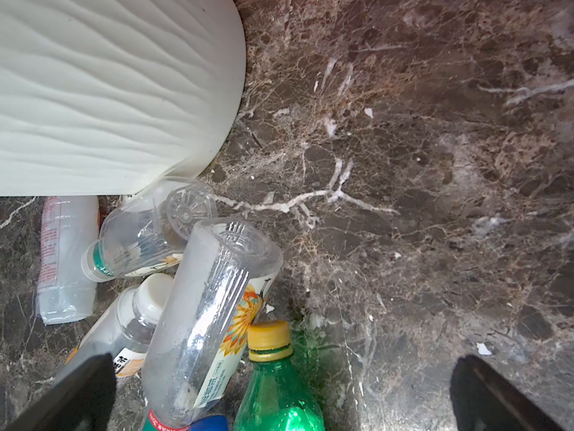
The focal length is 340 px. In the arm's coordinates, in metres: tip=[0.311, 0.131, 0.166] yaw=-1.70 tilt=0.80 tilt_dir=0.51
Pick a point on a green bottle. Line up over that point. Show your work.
Green bottle: at (280, 426)
Where the gripper would land: (403, 292)
Gap right in the image ≈ -0.067 m
Gap up in the image ≈ -0.075 m
Image right, in the arm's axes = (cos(yaw), sin(yaw)) = (cos(-1.70), sin(-1.70)) = (-0.129, -0.992)
Image up, in the arm's axes = (-sin(yaw), cos(yaw)) = (0.992, -0.129)
Move = gap right * image right + gap up * image up = -0.067 * (-0.129, -0.992) + (-0.075) * (0.992, -0.129) = (-0.066, 0.076) m
Target = tip + move = (0.311, 0.131) + (-0.066, 0.076) = (0.245, 0.207) m
Length of the move = sqrt((-0.066)^2 + 0.076^2) = 0.101 m
Already lined up (within 0.02 m)? 0.101 >= 0.02, so no
